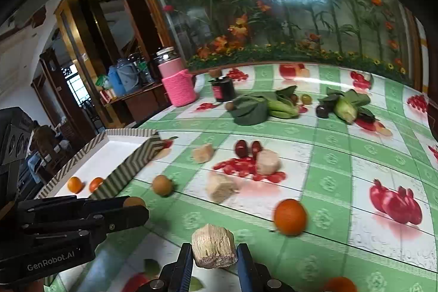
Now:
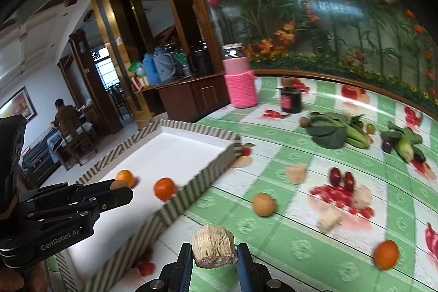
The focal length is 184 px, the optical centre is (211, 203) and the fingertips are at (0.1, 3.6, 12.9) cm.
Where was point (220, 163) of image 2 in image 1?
[137, 158]
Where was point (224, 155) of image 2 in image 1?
[141, 150]
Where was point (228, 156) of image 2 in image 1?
[145, 150]
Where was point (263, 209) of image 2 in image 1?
[160, 188]
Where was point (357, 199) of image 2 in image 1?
[259, 164]
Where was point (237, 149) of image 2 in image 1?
[155, 143]
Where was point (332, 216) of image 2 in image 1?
[215, 184]
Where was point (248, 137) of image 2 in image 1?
[174, 132]
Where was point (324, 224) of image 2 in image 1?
[209, 193]
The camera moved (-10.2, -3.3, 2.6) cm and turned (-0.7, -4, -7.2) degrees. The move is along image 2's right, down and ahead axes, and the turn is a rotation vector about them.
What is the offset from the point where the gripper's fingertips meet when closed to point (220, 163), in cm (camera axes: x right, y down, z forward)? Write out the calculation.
In image 1: (137, 158)
Lens distortion: too large to triangulate
Depth by eye ≈ 25.7 cm
Right of the camera = (x − centre x) × depth / focal length = (220 − 211) × 25.7 / 184 = 1.3 cm
Down from the camera = (y − centre y) × depth / focal length = (163 − 203) × 25.7 / 184 = -5.6 cm
Offset = (right, down, depth) − fingertips = (1.3, -5.6, 25.7) − (0.1, 3.6, 12.9) = (1.2, -9.2, 12.8) cm
Is that point where the fingertips would close? no
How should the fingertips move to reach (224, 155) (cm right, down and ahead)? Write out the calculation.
In image 1: (141, 150)
Lens distortion: too large to triangulate
Depth by eye ≈ 25.9 cm
Right of the camera ≈ 2.0 cm
Down from the camera ≈ -6.8 cm
Offset = (right, down, depth) − fingertips = (2.0, -6.8, 25.9) − (0.1, 3.6, 12.9) = (1.9, -10.4, 13.0) cm
Is that point where the fingertips would close? no
